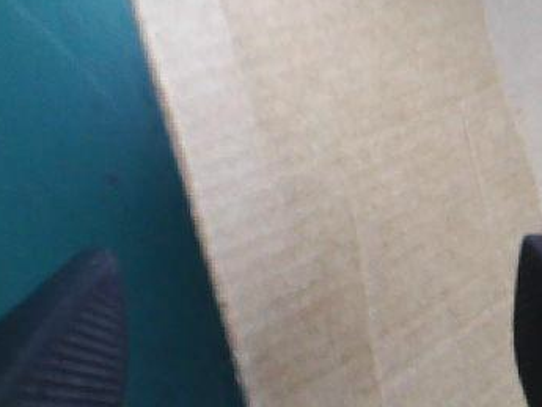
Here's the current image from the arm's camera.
Quick one: how much further out is the spot at pixel (132, 99) than the spot at pixel (68, 398)?
(A) 0.411 m
(B) 0.203 m
(C) 0.289 m
(D) 0.143 m
D
Calculate the distance from the spot at pixel (132, 99) to the spot at pixel (140, 47). Give it in meters.
0.016 m
What depth does the camera see the spot at pixel (140, 47) at?
(A) 0.526 m
(B) 1.157 m
(C) 0.240 m
C
How far is the spot at pixel (68, 398) located from the spot at pixel (90, 137)?
(A) 0.728 m
(B) 0.336 m
(C) 0.155 m
(D) 0.071 m
C
Please report the distance between the lens and the spot at pixel (10, 87).
(A) 0.510 m
(B) 1.073 m
(C) 0.242 m
C
Give the 3D distance separating the spot at pixel (10, 87) and the spot at pixel (73, 143).
(A) 0.012 m
(B) 0.026 m
(C) 0.005 m
B
Please tell me the depth of the spot at pixel (90, 137) as seen from the camera.
(A) 0.060 m
(B) 0.245 m
(C) 0.496 m
(D) 0.121 m
B
Would you say the spot at pixel (73, 143) lies more than 0.52 m from where the camera is?
(A) Yes
(B) No
B
